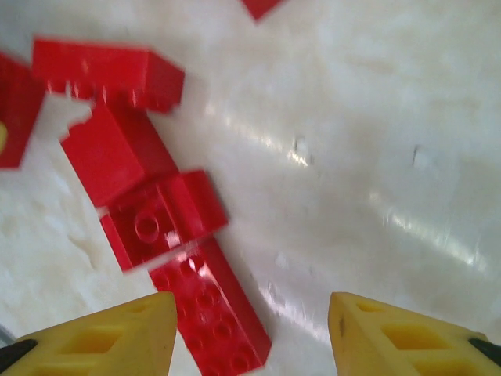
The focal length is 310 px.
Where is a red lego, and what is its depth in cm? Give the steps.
Position in the image: (227, 340)
Edge pixels: (180, 332), (245, 297)
Span in the image = sqrt((245 - 180)^2 + (332 - 297)^2) = 74 px
True span: about 3.5 cm
Depth = focal length * true span / span in the image = 310 * 3.5 / 74 = 14.7 cm
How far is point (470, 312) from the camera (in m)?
0.131
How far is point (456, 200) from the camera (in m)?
0.130
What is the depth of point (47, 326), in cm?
19.3
